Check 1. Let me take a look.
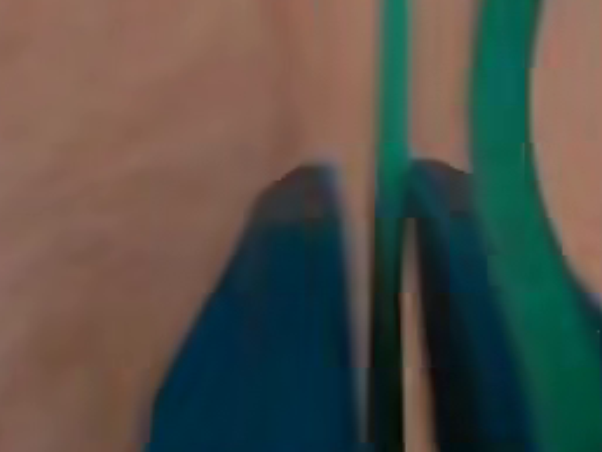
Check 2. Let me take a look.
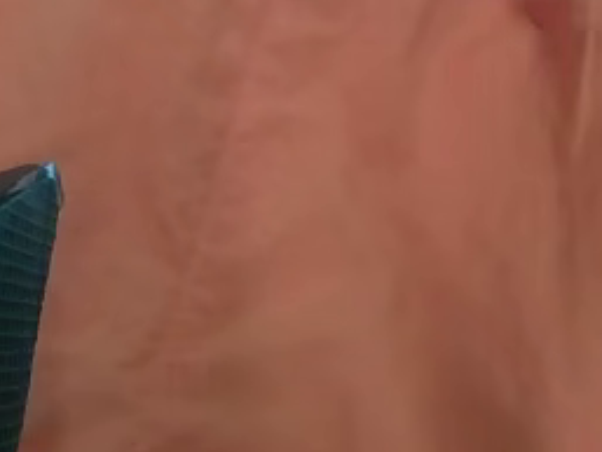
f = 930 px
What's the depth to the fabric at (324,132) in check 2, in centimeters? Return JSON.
{"result_cm": 18}
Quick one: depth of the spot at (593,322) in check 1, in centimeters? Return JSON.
{"result_cm": 7}
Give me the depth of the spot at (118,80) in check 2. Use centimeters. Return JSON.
{"result_cm": 18}
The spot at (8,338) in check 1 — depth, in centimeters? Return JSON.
{"result_cm": 15}
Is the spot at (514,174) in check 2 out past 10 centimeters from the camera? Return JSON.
{"result": true}
